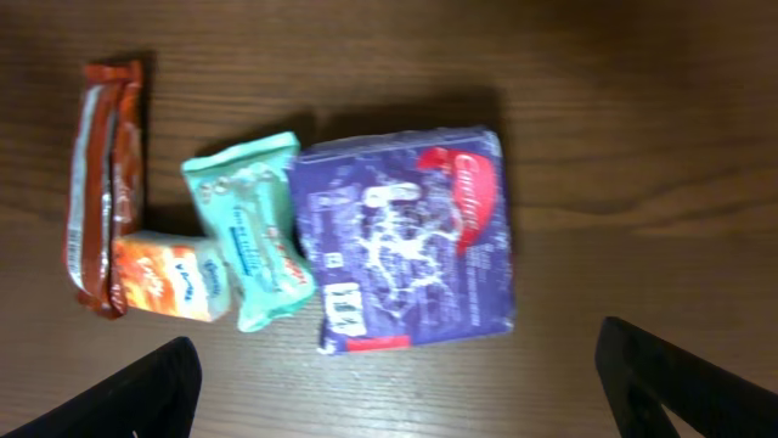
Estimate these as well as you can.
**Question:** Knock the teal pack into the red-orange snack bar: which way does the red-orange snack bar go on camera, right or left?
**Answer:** left

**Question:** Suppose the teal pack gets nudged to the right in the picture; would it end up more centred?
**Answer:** yes

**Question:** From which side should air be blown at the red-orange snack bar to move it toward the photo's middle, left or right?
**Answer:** left

